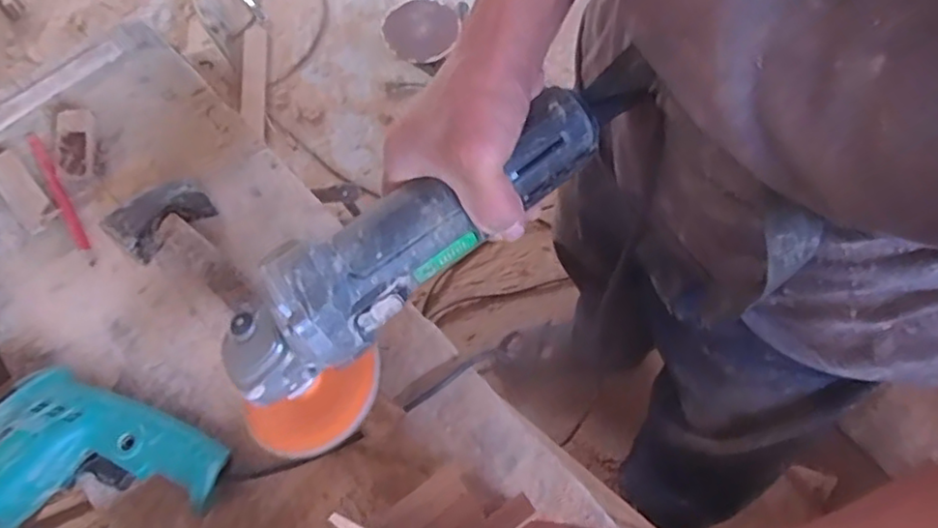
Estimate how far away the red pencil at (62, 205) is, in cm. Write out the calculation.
Edges: (31, 133), (93, 266)
Actual size across the view ≈ 14.4 cm
Apparent size = √((93 − 31)² + (266 − 133)²) = 147 px
Focal length ≈ 650 px
Depth = focal length × actual size / apparent size = 650 × 14.4 / 147 = 63.7 cm
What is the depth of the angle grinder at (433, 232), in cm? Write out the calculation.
Edges: (633, 45), (278, 453)
Actual size across the view ≈ 32.3 cm
Apparent size = √((633 − 278)² + (453 − 45)²) = 541 px
Depth = focal length × actual size / apparent size = 650 × 32.3 / 541 = 38.8 cm
